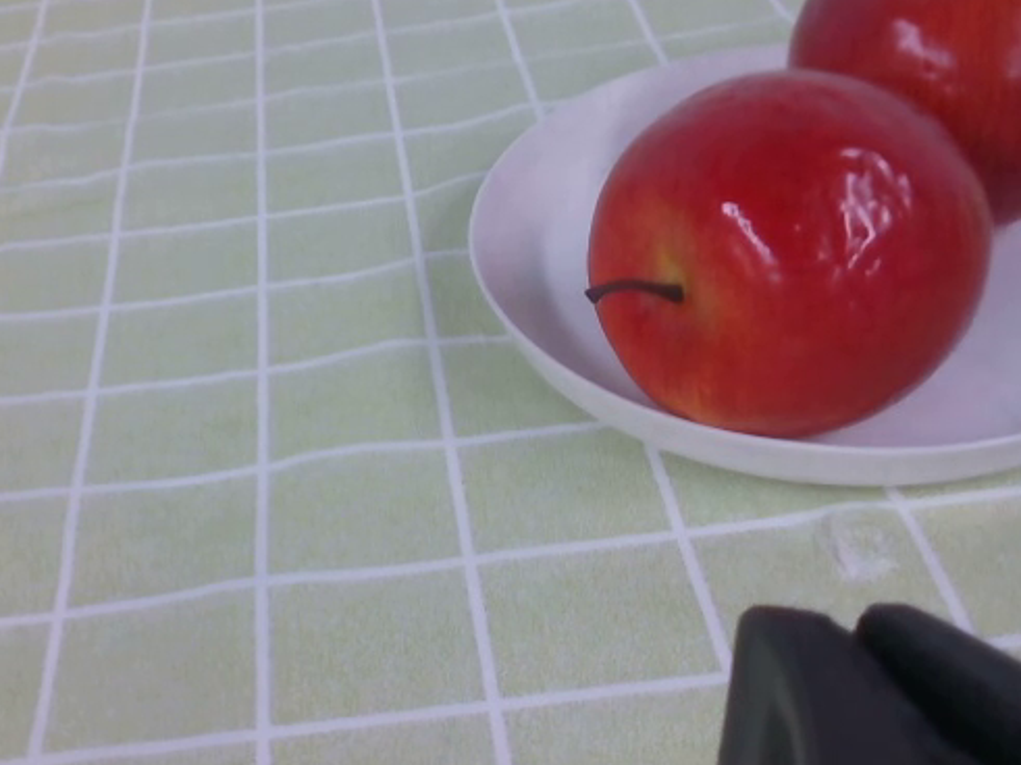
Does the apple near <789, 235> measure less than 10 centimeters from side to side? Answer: Yep
